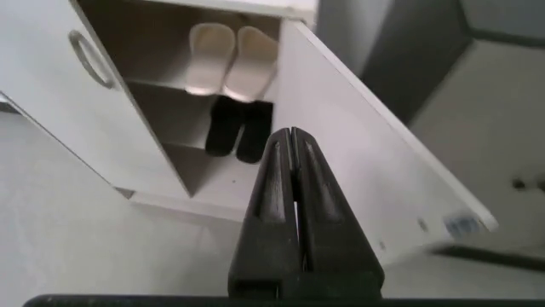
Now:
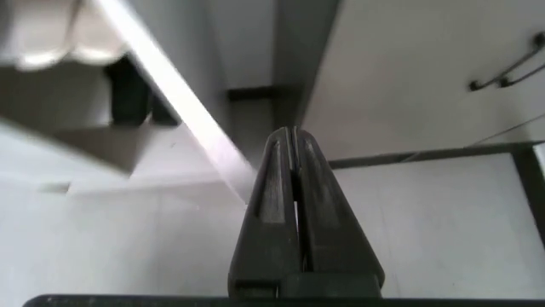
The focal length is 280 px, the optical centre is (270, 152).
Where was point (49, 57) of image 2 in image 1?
[206, 90]
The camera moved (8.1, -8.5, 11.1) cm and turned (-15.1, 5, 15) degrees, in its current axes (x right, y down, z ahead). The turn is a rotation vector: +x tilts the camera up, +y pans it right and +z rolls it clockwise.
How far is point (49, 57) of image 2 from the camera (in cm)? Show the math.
Match in image 1: (206, 90)
Lens distortion: small
With the camera's turn undone = (206, 90) rotated by (15.1, -5, -15) degrees = (146, 29)
Shift in x = 146 − 49 = 97 px
Pixels from centre = 146 − 270 = -124 px
Depth = (focal length × move right − pixels from centre × move ahead) / shift = (280 × 8.1 − (-124) × 11.1) / 97 = (2268 − (-1376.4)) / 97 = 3644.4 / 97 = 37.6 cm
